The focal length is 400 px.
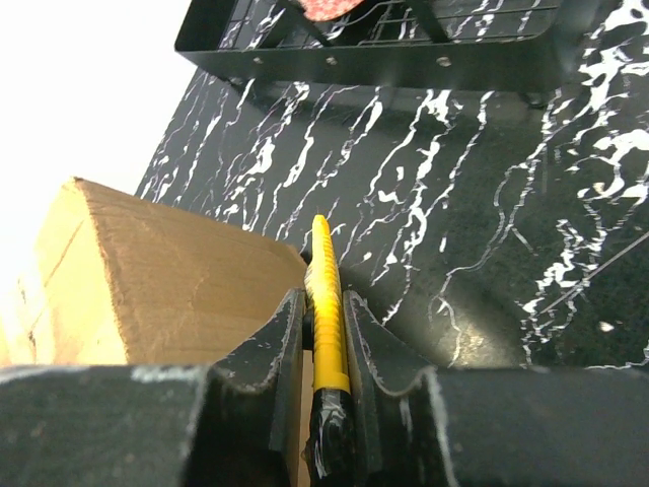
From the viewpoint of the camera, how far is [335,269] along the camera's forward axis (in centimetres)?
15.2

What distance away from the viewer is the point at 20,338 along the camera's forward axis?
193 mm

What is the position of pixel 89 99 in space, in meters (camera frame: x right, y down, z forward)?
(-0.328, -0.203, 0.539)

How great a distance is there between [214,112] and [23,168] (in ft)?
0.886

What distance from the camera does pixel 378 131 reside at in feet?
1.077

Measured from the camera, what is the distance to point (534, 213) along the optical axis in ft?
0.781

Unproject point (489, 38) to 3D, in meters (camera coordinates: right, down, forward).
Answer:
(0.118, -0.154, 0.288)

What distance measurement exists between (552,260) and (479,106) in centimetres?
12.2

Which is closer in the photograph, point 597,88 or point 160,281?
point 160,281

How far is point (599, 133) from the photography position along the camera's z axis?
8.97 inches

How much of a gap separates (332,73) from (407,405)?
326 mm

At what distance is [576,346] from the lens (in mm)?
208

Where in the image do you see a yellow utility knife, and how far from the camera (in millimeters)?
(323, 259), 155 millimeters

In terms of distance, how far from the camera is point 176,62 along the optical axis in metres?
0.590

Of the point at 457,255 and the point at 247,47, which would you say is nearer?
the point at 457,255

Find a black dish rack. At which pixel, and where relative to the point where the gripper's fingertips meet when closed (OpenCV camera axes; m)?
(406, 52), offset (0.051, -0.143, 0.099)

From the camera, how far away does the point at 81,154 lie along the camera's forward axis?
55.7 centimetres

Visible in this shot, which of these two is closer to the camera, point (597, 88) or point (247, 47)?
point (597, 88)

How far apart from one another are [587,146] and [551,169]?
0.022 metres
